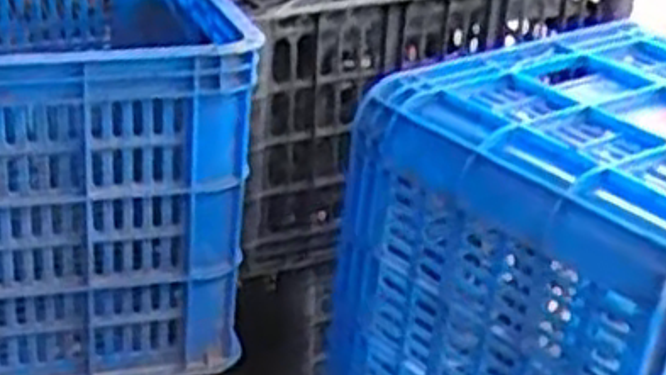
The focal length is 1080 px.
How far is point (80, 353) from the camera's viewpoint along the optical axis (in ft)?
2.940

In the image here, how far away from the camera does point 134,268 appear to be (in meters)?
0.883

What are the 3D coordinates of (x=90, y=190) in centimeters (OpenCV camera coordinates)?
(-18.7, 0.2, 82.1)

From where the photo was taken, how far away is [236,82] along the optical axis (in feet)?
2.609

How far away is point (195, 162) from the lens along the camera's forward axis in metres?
0.838

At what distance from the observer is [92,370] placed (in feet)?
2.983

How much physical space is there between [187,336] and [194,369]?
0.109ft

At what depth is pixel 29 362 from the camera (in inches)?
34.91

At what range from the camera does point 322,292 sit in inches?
37.92

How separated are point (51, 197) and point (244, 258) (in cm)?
18.8

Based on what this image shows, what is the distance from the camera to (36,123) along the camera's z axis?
0.812m

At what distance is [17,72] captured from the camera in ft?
2.465

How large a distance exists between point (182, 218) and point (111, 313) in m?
0.111

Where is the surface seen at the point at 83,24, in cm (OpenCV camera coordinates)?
(-23.7, -15.6, 102.1)

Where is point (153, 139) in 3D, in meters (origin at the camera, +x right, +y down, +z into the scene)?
(-0.139, -0.037, 0.835)
